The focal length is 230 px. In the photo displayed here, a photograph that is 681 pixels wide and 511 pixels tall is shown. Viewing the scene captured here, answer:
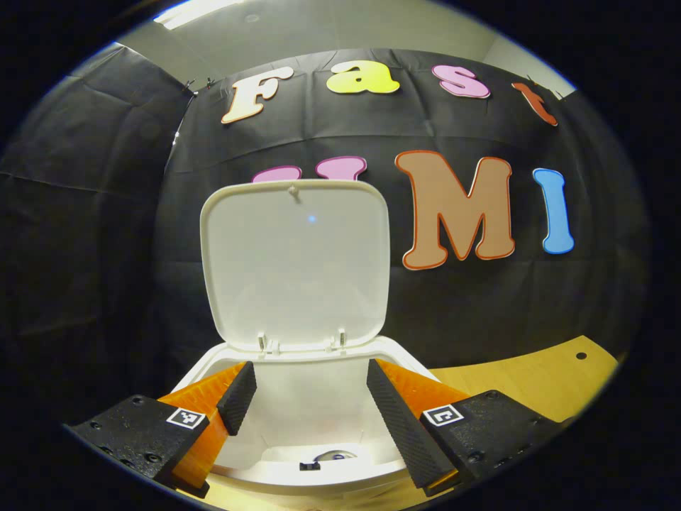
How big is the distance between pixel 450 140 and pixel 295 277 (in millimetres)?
543

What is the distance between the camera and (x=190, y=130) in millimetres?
601

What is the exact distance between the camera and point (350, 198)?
8.16 inches

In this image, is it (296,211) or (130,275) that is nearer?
(296,211)

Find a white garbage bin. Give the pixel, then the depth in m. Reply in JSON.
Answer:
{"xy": [313, 355], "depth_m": 0.220}

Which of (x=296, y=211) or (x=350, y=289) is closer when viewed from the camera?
(x=296, y=211)

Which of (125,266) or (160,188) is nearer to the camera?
(125,266)

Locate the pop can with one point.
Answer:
(335, 455)

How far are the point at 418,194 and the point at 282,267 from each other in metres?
0.38

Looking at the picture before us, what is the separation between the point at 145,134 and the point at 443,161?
934 mm

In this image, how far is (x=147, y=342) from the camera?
19.33 inches

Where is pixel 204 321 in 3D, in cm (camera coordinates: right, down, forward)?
(-43.0, 24.5, 59.6)

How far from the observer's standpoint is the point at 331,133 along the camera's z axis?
1.666 ft

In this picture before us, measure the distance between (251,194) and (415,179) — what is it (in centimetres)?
37.9

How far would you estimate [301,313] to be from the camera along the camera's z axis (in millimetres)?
217

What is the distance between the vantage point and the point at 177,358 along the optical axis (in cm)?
59.8

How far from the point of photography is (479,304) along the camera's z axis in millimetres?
482

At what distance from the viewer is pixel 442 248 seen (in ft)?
1.57

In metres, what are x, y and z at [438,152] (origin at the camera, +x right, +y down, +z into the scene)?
(0.249, -0.285, 0.463)
